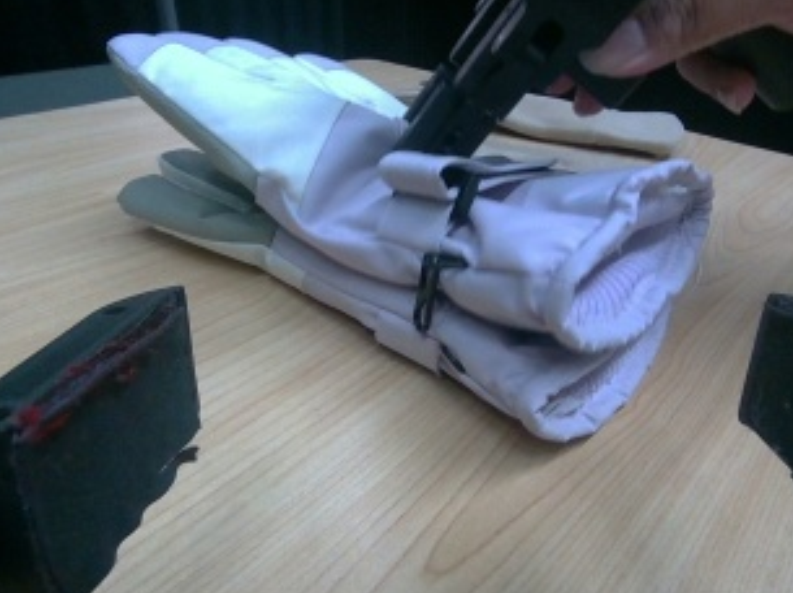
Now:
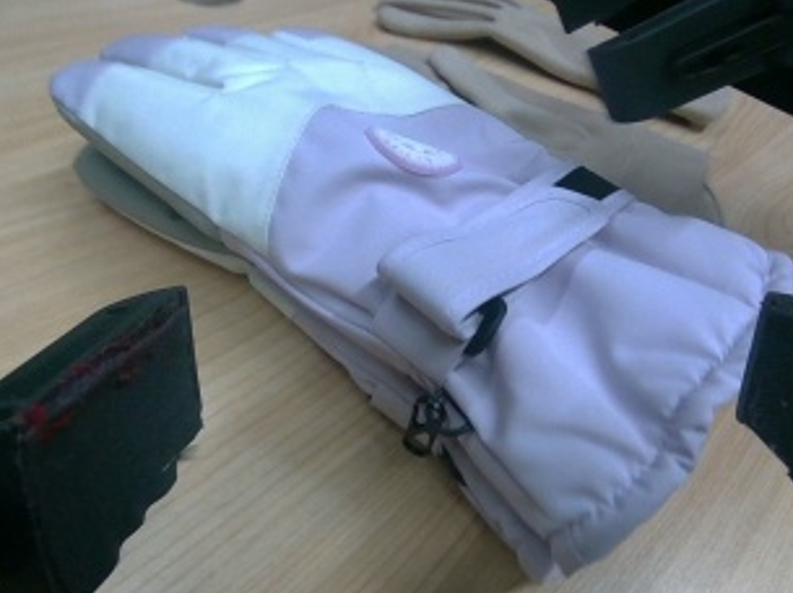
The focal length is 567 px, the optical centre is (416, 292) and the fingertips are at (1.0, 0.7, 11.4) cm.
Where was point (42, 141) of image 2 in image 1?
[82, 212]
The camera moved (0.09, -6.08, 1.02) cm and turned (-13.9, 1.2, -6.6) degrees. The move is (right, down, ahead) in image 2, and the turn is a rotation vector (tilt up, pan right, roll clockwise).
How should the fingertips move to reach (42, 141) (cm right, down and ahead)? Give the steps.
In image 1: (82, 212)
Lens distortion: small
Corrected for the turn = (82, 212) rotated by (13.9, -1.2, 6.6) degrees = (60, 18)
Disparity in y = 18 - 141 = -123 px
Pixels from centre = 18 - 292 = -274 px
Depth = (focal length * move down - pixels from centre * move ahead) / disparity = (567 * (-6.08) - (-274) * 1.02) / (-123) = (-3447.36 - (-279.48)) / (-123) = -3167.88 / (-123) = 25.8 cm
Right of the camera ≈ -17.2 cm
Down from the camera ≈ -6.9 cm
From the fingertips = (right, down, depth) - fingertips = (-17.2, -6.9, 25.8) - (1.0, 0.7, 11.4) = (-18.2, -7.6, 14.4) cm
Would the fingertips close on that exact spot? no
